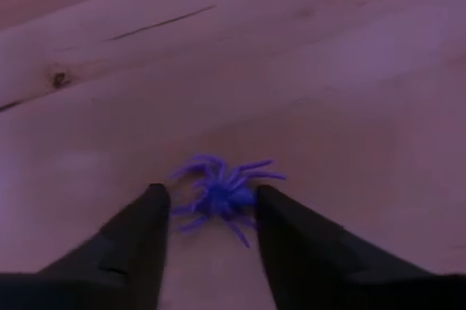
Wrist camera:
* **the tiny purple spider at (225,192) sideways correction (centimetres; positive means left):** -0.2
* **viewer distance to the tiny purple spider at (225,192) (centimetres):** 10.3
